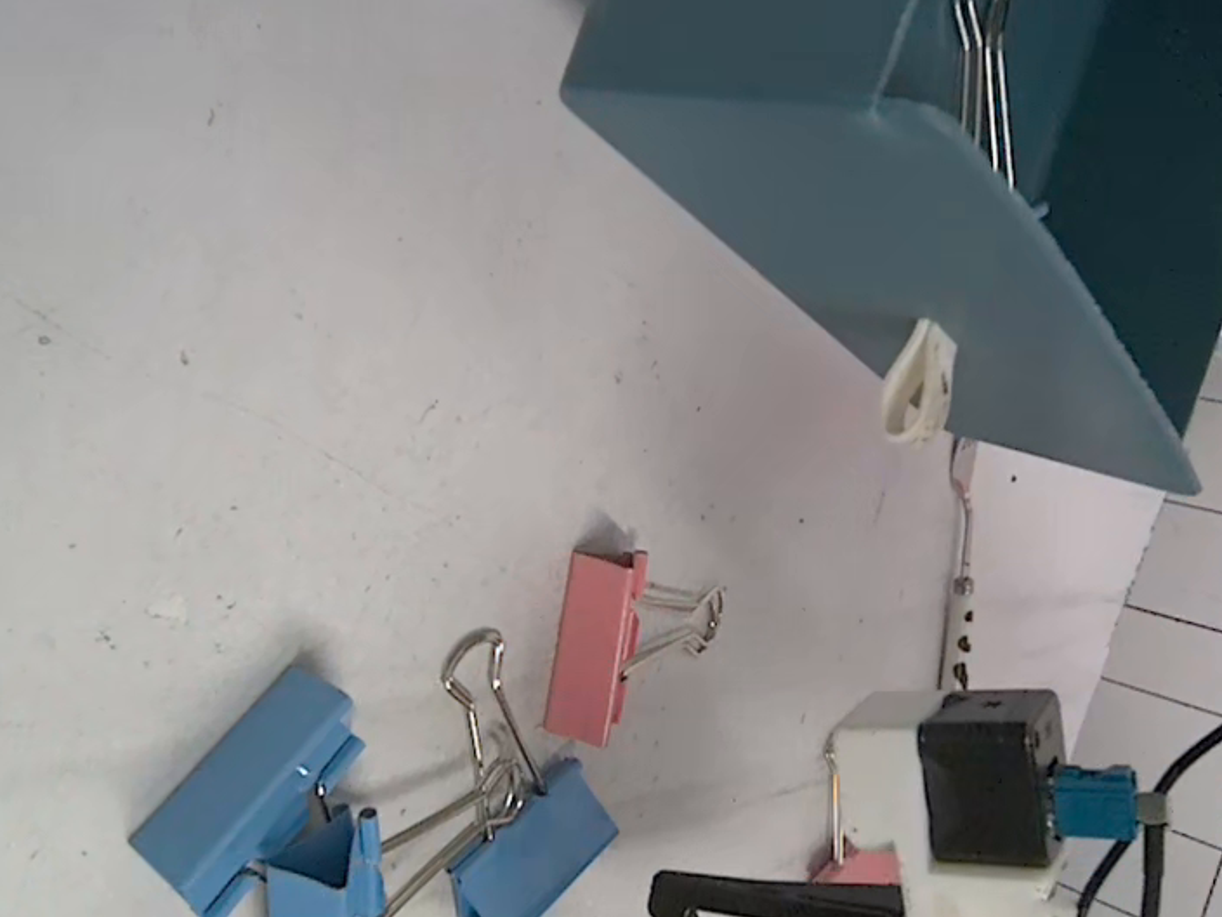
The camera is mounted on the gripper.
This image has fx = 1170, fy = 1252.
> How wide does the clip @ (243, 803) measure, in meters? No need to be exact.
0.03
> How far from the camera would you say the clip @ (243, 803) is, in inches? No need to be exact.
10
